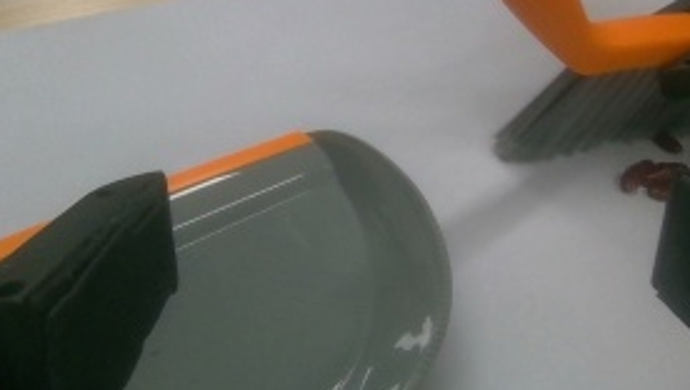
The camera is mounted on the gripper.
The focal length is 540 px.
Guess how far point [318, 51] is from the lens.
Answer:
342 millimetres
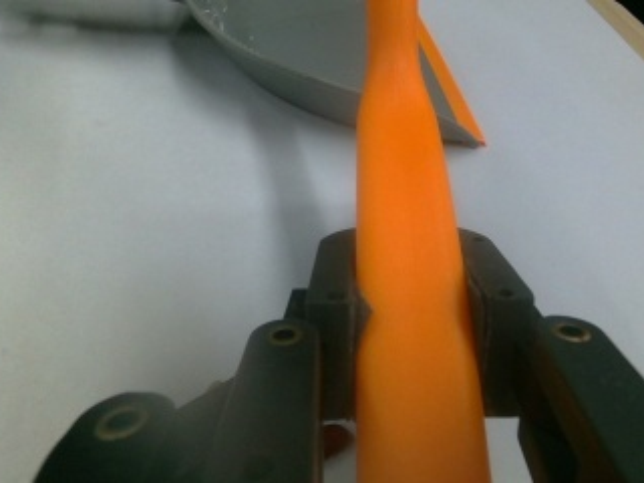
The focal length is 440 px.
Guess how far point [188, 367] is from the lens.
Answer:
137 millimetres
